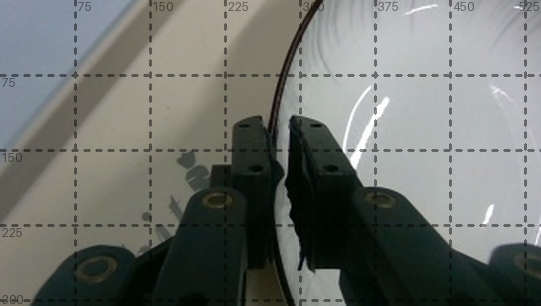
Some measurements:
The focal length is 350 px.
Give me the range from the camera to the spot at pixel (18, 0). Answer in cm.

about 10.7 cm

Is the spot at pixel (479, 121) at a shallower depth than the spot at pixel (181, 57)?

no

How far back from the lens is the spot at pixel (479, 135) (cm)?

about 16.6 cm

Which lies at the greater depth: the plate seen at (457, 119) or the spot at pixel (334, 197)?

the plate seen at (457, 119)

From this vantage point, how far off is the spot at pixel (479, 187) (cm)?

about 16.3 cm

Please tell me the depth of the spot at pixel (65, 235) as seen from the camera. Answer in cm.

about 10.3 cm

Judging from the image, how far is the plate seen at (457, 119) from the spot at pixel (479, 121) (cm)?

about 1.4 cm

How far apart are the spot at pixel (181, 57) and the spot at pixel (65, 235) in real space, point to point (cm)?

about 7.0 cm

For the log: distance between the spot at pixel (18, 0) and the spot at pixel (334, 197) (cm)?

about 11.4 cm

